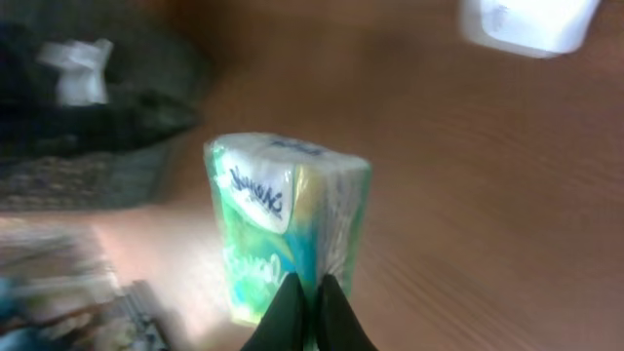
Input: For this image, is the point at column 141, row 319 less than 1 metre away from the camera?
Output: yep
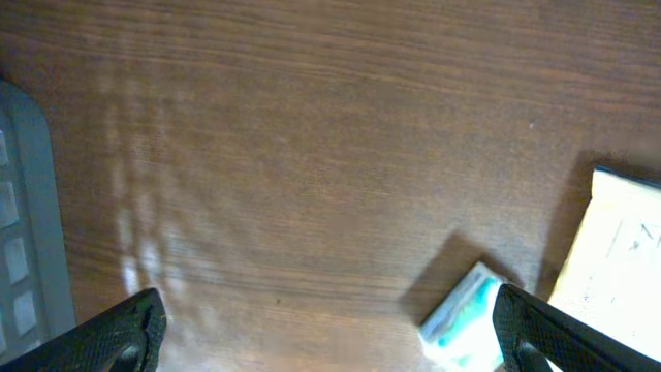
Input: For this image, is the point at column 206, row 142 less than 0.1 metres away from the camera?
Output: nope
